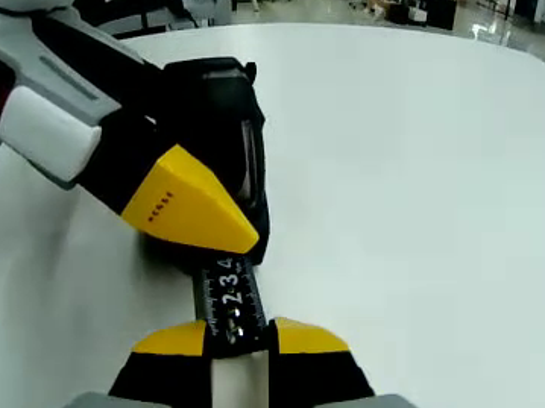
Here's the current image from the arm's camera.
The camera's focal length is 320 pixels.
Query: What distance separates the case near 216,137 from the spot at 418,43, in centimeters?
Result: 55.0 cm
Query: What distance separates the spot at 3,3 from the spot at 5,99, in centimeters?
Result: 3.8 cm
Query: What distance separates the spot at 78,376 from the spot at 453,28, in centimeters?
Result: 514.7 cm
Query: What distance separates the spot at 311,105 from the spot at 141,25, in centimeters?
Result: 83.3 cm
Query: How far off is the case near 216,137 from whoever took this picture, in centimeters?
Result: 12.6 cm
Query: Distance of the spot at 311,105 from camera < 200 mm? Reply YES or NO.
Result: NO
